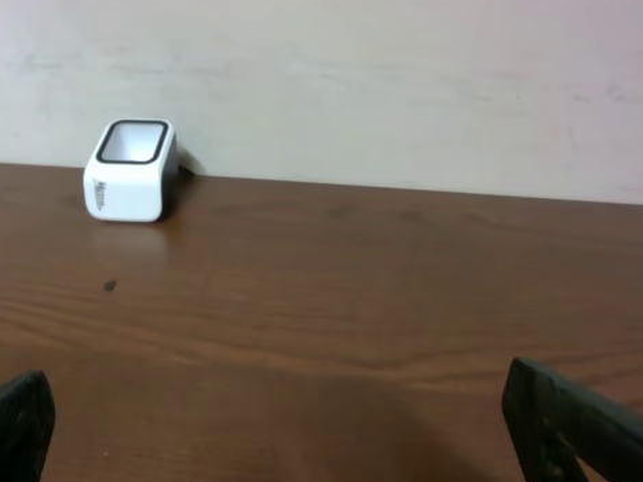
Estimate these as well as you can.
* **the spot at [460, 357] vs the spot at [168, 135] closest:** The spot at [460, 357]
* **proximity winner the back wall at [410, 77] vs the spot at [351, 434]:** The spot at [351, 434]
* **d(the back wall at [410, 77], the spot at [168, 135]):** 289 millimeters
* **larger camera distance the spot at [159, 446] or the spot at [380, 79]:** The spot at [380, 79]
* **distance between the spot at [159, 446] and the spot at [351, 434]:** 118 millimeters
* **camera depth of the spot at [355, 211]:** 542 millimeters
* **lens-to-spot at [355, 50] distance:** 519 millimeters
